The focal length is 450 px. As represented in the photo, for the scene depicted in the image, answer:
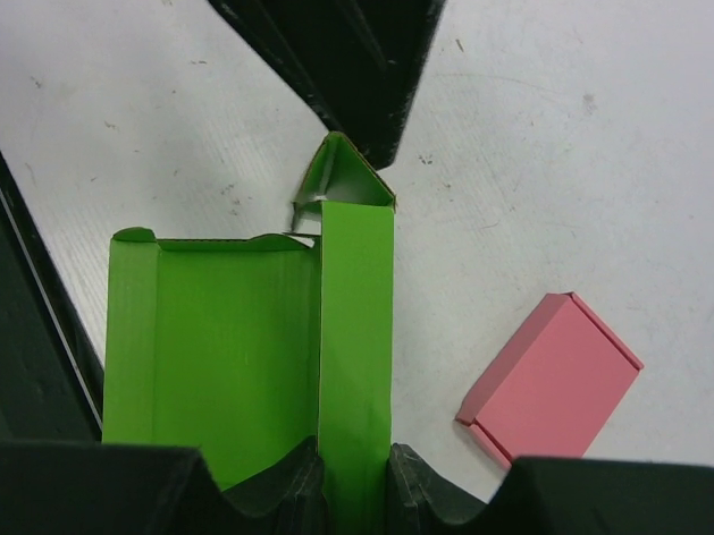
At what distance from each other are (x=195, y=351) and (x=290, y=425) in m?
0.046

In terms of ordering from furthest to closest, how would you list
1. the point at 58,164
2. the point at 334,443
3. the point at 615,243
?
the point at 615,243, the point at 58,164, the point at 334,443

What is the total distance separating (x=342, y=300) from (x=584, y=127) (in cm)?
34.3

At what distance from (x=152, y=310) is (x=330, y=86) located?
109 millimetres

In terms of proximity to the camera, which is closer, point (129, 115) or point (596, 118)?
point (129, 115)

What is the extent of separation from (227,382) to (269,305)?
0.034 metres

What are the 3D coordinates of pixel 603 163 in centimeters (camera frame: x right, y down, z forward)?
(20.5, -8.7, 37.0)

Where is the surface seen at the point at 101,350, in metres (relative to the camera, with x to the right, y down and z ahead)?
(-0.153, 0.050, 0.265)

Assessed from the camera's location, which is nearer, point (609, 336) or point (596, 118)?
point (609, 336)

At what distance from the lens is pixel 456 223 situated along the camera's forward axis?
332 millimetres

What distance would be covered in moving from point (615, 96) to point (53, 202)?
435mm

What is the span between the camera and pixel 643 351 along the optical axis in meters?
0.361

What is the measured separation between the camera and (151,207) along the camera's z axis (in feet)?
0.921

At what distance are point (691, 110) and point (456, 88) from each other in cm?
23.3

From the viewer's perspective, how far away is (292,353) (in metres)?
0.169

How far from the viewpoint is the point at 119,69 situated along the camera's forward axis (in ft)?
0.933

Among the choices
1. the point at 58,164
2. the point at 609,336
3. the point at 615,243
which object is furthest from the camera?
the point at 615,243

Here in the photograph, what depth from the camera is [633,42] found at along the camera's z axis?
15.43 inches

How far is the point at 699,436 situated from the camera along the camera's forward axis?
0.366 m

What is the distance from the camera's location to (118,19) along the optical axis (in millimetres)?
287

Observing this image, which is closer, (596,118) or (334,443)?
(334,443)

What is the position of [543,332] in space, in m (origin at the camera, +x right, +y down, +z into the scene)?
(0.130, 0.046, 0.311)

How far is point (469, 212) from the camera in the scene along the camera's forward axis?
33.5 cm
